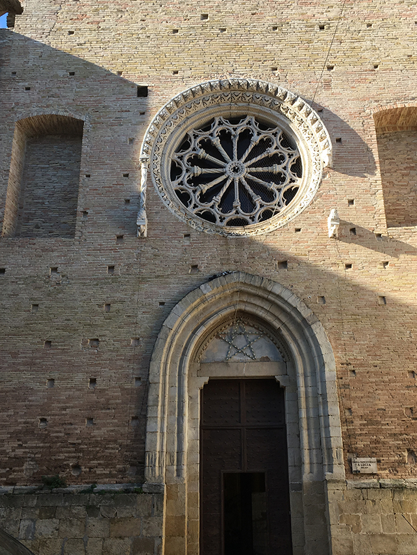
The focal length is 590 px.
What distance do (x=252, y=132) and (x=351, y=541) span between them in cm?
709

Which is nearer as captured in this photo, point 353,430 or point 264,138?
point 353,430

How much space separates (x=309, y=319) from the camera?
919cm

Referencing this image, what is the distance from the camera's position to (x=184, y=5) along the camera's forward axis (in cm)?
1169

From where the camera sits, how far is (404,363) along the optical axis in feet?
29.4

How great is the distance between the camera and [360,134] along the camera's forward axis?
10476mm

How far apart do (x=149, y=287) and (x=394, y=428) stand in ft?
14.2

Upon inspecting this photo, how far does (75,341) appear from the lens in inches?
366

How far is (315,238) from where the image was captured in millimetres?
9830

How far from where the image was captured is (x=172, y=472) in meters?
8.63

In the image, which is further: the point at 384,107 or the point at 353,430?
the point at 384,107

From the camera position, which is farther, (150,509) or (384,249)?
(384,249)

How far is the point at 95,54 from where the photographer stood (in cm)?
1136

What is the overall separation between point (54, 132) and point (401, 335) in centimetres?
746

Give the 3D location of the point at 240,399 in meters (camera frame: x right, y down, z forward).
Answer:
(0.51, 1.96, 9.44)

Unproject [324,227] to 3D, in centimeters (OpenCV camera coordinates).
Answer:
(197, -85, 990)

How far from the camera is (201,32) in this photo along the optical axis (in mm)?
11402

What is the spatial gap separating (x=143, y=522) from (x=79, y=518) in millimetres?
884

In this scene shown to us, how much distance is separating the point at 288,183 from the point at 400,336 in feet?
11.1

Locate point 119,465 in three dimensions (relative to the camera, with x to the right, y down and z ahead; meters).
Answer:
(-1.28, 2.73, 8.61)

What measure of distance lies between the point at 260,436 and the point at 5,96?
7807mm
